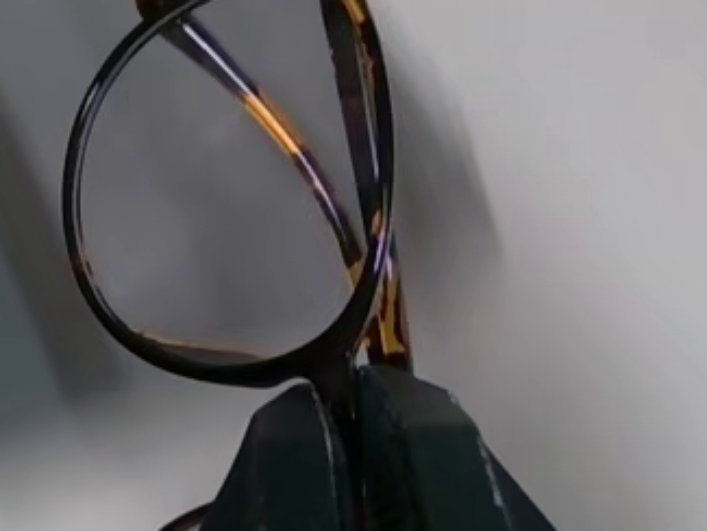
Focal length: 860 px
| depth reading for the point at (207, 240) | 171 mm |
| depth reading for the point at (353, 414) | 94 mm |
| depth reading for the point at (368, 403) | 87 mm |
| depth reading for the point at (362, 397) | 90 mm |
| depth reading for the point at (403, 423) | 78 mm |
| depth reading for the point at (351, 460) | 89 mm |
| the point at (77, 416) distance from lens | 154 mm |
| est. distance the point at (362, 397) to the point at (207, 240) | 89 mm |
